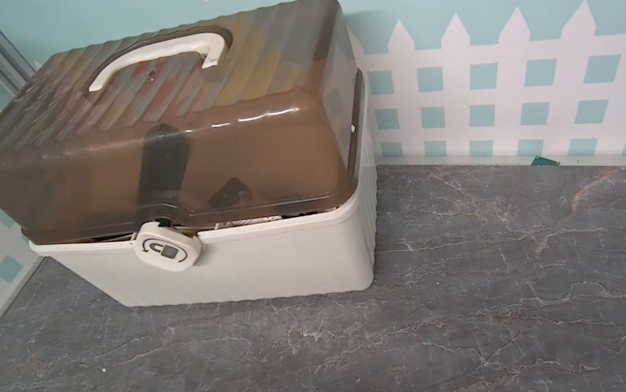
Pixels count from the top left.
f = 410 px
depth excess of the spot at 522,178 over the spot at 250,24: 8.1 cm
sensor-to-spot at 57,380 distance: 48.3 cm
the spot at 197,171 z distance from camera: 33.8 cm
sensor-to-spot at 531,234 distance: 41.6 cm
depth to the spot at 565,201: 43.0 cm
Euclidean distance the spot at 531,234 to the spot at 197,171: 33.9 cm
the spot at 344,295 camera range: 43.8 cm
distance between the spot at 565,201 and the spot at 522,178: 5.6 cm
